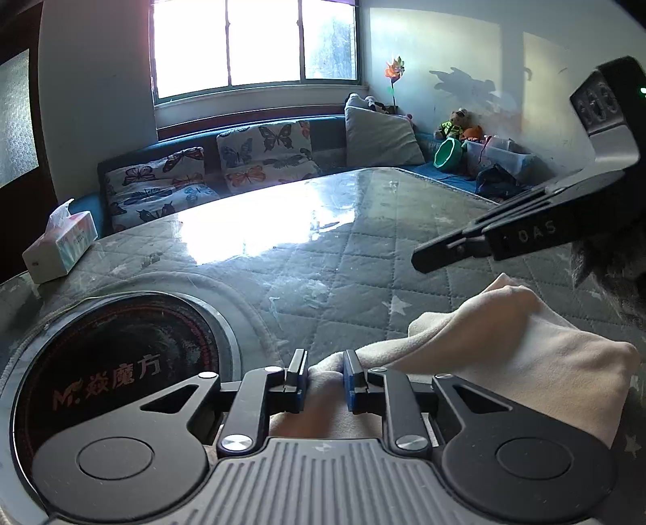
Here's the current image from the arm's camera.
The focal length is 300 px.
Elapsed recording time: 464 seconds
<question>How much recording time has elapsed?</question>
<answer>464 seconds</answer>
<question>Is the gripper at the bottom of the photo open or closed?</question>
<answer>The gripper is open, with a gap between its two fingertips.</answer>
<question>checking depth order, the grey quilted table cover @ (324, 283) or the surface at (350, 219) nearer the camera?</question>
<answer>The grey quilted table cover @ (324, 283).</answer>
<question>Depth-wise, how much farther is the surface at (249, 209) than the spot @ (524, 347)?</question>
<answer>Close to 28.1 cm.</answer>
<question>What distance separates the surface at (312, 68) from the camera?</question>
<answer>Approximately 240.8 cm.</answer>
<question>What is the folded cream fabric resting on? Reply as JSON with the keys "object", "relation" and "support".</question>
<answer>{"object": "cream fabric", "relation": "on", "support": "table"}</answer>
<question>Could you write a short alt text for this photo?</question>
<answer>A robot gripper reaches toward a cream cloth on a grey quilted table, with a cushioned bench beneath a bright window behind it.</answer>
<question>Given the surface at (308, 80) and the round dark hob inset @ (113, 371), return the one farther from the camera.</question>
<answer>The surface at (308, 80) is further.</answer>
